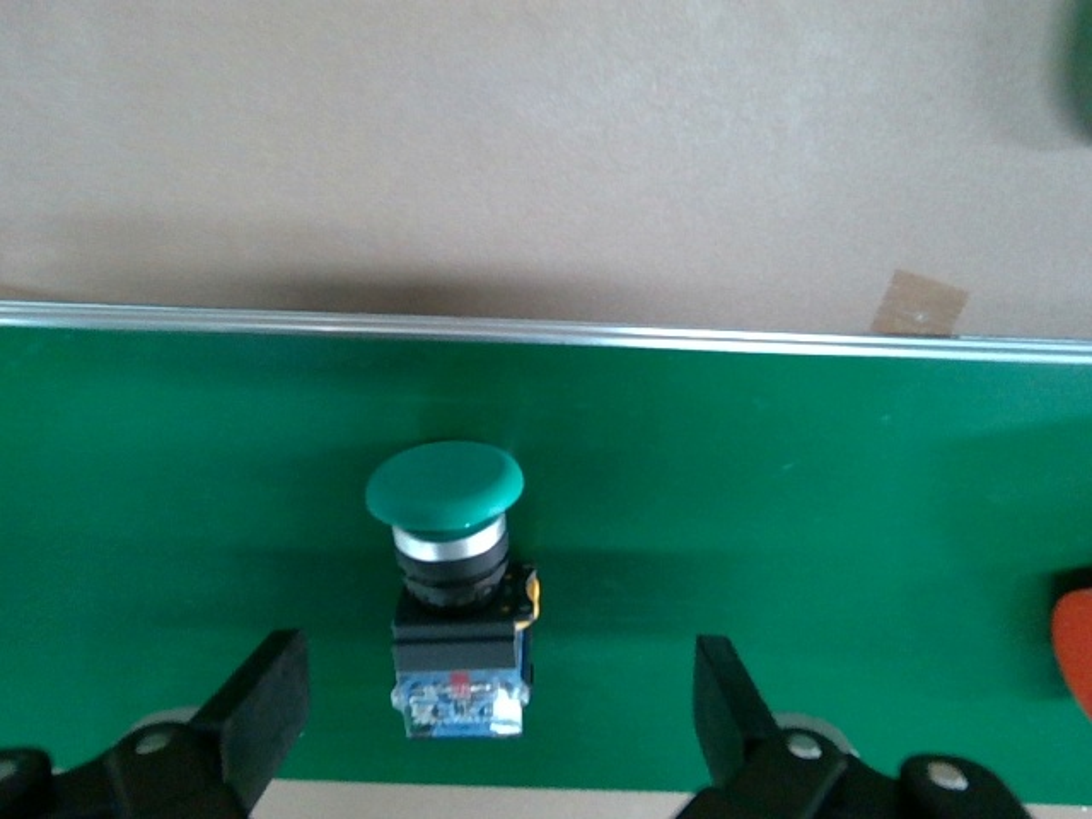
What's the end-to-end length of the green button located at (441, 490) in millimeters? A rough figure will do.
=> About 39 mm
